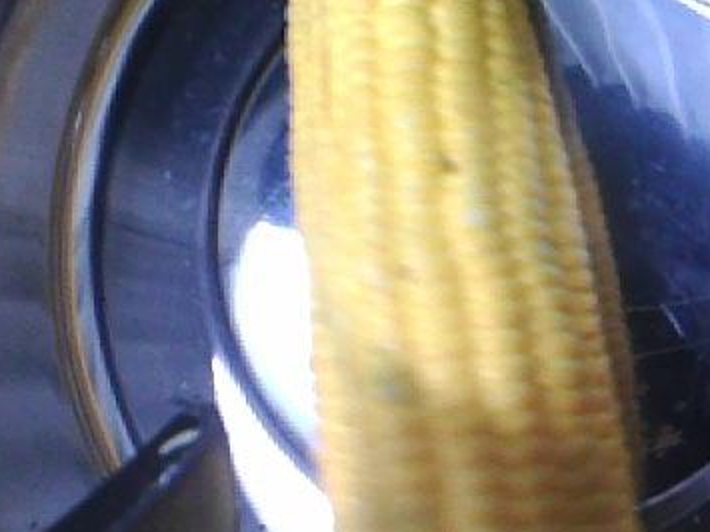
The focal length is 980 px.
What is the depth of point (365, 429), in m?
0.146
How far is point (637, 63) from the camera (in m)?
0.206
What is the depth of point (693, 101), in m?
0.202
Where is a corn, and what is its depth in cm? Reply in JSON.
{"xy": [473, 363], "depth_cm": 14.2}
